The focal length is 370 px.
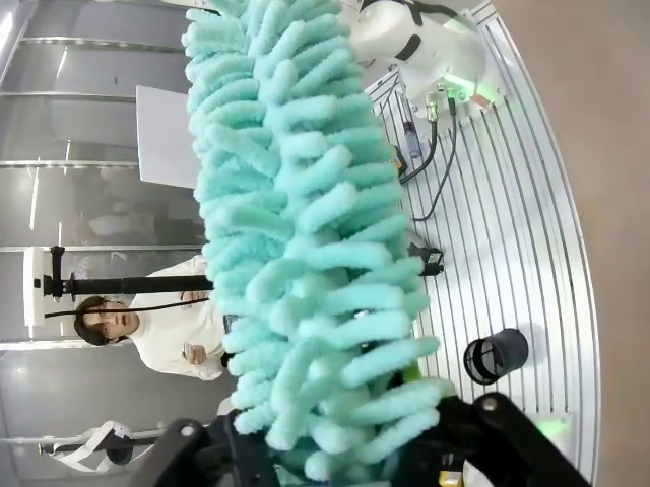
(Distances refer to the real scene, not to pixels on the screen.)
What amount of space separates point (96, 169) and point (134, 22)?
1645 millimetres

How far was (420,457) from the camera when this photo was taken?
0.085 metres

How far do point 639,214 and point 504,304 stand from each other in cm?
34.7

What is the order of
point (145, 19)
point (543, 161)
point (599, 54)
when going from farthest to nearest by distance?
1. point (145, 19)
2. point (543, 161)
3. point (599, 54)

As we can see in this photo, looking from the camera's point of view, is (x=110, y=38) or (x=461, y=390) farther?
(x=110, y=38)

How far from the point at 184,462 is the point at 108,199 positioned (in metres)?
2.749

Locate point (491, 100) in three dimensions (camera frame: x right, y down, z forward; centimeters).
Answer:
(31.7, -28.8, 60.9)

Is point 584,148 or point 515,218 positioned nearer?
point 584,148

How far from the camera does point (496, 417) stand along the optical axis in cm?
8.8

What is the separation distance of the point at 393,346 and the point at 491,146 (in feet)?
2.166

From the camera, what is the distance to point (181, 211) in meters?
2.600

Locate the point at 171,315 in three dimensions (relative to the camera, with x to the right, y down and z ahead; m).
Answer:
(-0.692, 0.286, 1.518)

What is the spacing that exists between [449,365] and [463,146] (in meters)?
0.463

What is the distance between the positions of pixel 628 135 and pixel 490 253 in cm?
36.9

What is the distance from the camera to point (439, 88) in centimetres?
63.8

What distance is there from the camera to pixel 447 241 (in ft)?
2.412

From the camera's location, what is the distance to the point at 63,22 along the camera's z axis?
222.9 cm

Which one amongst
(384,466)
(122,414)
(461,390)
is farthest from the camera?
(122,414)

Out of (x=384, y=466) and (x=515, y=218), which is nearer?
(x=384, y=466)

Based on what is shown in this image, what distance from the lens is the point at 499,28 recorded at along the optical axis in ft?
1.914

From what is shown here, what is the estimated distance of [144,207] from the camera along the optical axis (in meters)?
2.454

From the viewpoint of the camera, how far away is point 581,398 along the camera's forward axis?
18.76 inches

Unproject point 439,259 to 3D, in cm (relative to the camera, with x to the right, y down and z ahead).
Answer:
(24.1, 1.7, 75.1)
